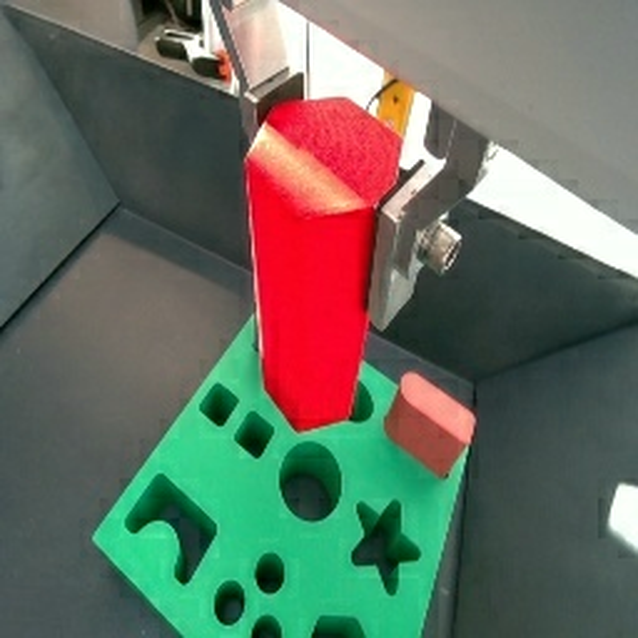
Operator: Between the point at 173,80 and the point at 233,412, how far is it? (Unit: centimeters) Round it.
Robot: I get 29 centimeters.
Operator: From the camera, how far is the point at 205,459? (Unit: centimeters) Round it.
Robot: It's roughly 32 centimeters from the lens.
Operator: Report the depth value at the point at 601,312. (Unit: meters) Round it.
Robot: Approximately 0.38 meters.
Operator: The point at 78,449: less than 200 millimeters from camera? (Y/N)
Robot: N.
